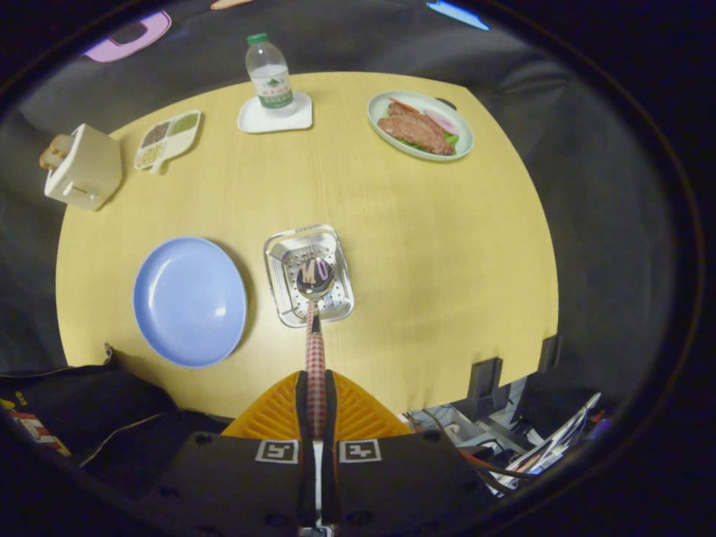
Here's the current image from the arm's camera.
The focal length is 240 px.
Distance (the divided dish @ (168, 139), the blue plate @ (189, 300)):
38 centimeters
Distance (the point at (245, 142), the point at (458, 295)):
45 centimeters
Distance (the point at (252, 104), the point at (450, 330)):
58 centimeters
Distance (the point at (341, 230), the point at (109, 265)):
45 centimeters
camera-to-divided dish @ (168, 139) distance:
31 centimeters
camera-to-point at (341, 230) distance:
33 centimeters
